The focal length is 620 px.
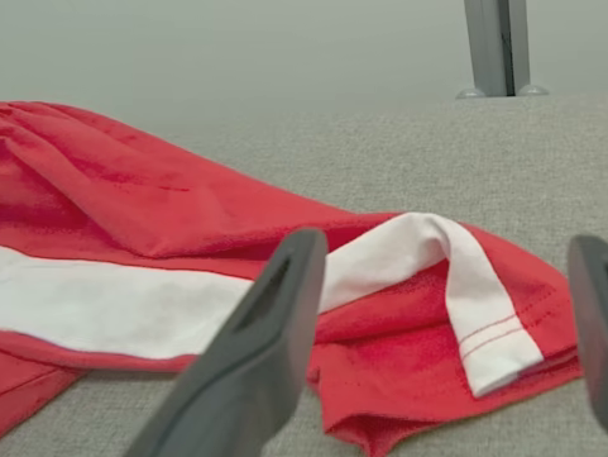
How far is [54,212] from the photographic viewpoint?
0.280 m

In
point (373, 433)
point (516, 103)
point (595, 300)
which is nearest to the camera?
point (595, 300)

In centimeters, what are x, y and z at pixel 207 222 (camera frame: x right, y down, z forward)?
(-3.6, -0.3, 26.1)

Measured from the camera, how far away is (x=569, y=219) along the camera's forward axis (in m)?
0.246

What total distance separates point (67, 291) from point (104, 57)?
2.124 feet

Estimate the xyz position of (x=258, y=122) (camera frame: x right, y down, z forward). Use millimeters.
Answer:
(-29, -72, 432)

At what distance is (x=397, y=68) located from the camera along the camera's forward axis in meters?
0.698

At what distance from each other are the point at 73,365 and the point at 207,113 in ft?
2.043

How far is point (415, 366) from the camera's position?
0.200m

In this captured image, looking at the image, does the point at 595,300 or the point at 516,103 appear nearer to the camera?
the point at 595,300

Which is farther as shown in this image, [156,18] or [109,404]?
[156,18]

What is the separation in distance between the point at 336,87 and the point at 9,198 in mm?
513

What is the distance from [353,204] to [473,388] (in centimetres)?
13.5

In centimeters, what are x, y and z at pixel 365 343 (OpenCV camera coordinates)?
(2.1, 3.9, 21.4)

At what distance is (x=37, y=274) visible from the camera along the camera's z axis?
0.863 feet

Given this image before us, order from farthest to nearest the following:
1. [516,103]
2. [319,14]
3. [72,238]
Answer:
[319,14] > [516,103] > [72,238]

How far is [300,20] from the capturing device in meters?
0.708

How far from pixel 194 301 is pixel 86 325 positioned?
3.8cm

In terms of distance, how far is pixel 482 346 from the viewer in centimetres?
18.2

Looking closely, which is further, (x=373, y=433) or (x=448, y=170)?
(x=448, y=170)

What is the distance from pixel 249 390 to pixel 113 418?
16.3 centimetres

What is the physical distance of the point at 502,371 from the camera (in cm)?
17.6

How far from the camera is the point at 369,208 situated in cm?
29.2
